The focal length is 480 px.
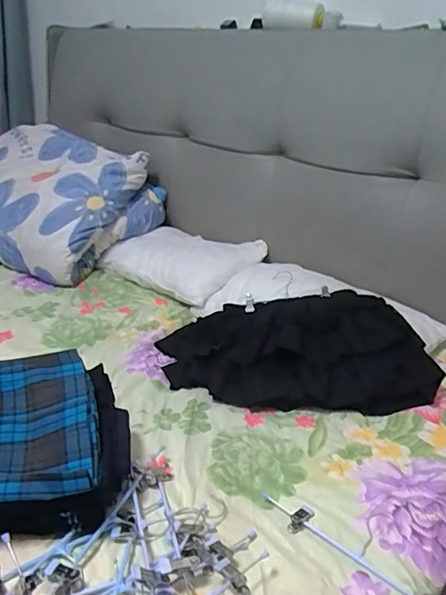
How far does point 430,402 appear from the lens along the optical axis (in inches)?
36.82

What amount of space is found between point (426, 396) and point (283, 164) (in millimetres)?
675

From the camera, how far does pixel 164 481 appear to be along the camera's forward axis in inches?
29.20

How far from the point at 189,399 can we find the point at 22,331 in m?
0.48

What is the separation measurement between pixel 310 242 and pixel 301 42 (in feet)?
1.70

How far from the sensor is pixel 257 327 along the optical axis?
1037 mm

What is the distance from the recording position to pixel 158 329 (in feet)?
3.78

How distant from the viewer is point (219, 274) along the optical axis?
4.064 ft

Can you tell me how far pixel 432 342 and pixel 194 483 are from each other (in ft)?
2.01

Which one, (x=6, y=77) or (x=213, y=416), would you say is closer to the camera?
(x=213, y=416)

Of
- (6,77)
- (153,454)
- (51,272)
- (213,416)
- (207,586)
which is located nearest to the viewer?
(207,586)

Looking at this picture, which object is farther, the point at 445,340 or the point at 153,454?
the point at 445,340

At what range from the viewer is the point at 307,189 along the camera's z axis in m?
1.24

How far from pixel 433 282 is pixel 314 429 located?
18.89 inches

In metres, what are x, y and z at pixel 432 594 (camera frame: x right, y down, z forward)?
(0.271, 0.385, 0.617)

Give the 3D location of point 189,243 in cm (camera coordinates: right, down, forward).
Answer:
(-9.8, -15.6, 139.9)

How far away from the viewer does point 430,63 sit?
3.380ft

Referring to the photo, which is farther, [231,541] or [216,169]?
[216,169]

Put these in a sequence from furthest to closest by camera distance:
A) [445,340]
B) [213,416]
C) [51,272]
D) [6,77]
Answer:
1. [6,77]
2. [51,272]
3. [445,340]
4. [213,416]

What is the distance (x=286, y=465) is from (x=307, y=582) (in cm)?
20.6

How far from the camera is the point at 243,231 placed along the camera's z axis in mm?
1350

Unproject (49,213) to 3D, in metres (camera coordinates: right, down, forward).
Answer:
(-0.484, -0.235, 1.312)

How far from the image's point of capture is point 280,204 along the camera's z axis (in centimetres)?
128.4
